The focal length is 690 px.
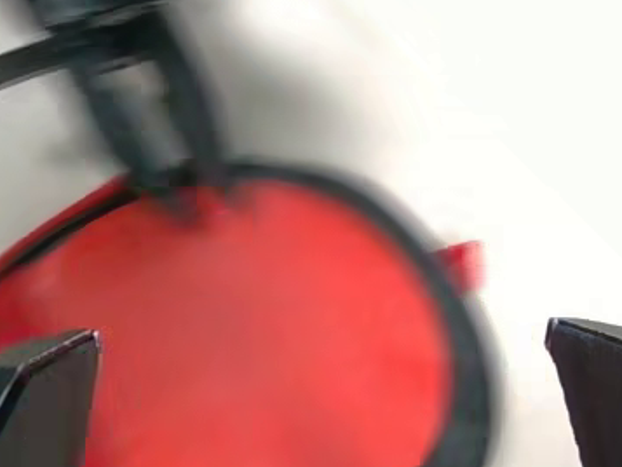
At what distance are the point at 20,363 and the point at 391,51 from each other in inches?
11.97

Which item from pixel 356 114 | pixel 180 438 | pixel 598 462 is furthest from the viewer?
pixel 356 114

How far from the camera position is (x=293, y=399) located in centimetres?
23.6

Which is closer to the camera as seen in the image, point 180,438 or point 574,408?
point 574,408

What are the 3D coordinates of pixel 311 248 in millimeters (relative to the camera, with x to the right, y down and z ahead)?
(0, 6, 270)

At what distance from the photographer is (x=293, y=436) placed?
22.9cm

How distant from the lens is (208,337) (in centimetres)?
23.7

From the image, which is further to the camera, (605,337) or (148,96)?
(148,96)

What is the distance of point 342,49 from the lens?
34.3 centimetres

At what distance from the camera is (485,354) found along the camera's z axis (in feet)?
0.883

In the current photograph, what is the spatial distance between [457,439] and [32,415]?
200 millimetres

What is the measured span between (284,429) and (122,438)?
2.13 inches

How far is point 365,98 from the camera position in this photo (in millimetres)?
330

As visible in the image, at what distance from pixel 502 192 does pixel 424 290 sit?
0.076 metres

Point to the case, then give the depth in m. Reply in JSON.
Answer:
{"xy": [253, 340], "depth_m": 0.242}

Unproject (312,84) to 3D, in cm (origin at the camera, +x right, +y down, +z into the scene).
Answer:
(0.0, -6.9, 32.6)

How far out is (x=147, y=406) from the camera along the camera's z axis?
0.219 m

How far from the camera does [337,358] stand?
0.249 meters
